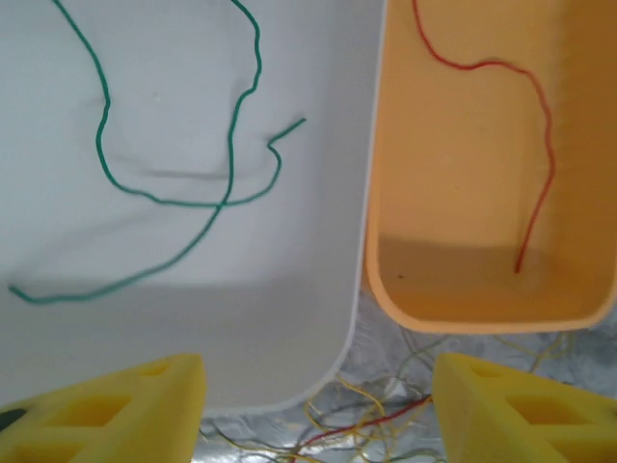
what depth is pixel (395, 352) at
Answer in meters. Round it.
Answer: I'd estimate 0.32 m.
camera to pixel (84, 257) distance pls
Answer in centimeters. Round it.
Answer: Its depth is about 24 cm.
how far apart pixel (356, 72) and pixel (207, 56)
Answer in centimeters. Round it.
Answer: Straight line: 10 cm.
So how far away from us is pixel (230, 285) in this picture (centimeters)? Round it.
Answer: About 27 cm.
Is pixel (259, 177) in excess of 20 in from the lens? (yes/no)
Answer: No.
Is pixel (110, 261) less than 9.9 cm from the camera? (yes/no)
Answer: No.
